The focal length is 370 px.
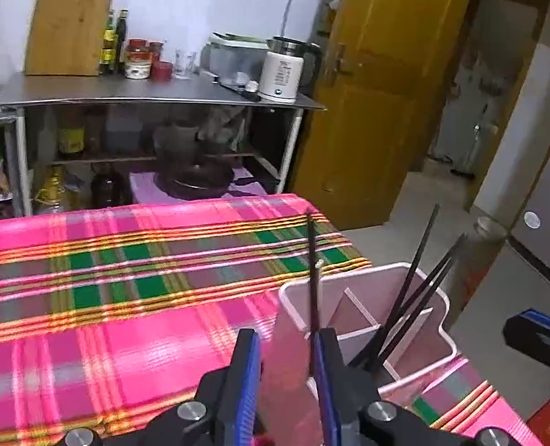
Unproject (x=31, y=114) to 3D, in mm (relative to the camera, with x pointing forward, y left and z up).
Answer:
(1110, 897, 412)

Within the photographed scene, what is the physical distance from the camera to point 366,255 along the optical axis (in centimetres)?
194.5

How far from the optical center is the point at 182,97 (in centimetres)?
114.2

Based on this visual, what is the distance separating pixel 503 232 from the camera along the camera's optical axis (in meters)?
2.540

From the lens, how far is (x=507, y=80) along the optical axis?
10.407ft

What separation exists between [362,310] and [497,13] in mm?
3734

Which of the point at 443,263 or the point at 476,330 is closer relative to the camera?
the point at 443,263

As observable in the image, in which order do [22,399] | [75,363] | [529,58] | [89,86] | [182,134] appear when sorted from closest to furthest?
[22,399]
[75,363]
[89,86]
[182,134]
[529,58]

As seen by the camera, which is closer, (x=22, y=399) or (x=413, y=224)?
(x=22, y=399)

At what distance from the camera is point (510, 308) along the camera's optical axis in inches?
40.86

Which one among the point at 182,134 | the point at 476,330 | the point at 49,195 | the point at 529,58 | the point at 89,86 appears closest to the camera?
the point at 89,86

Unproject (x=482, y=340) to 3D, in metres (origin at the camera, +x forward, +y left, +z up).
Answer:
(1.162, -0.760, -0.427)

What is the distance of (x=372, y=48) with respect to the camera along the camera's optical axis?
4.872 feet

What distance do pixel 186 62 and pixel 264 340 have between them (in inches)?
52.19

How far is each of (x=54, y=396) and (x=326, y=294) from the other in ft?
0.888

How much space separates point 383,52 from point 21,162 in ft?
4.989

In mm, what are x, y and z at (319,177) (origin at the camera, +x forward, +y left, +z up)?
(1756, -209, 218)

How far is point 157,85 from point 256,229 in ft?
3.014

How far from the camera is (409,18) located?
1.476 meters

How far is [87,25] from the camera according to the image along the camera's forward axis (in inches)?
45.25

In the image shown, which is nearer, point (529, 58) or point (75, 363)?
point (75, 363)

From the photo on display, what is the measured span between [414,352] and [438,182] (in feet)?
11.093

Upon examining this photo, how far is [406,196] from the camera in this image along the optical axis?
280.3cm
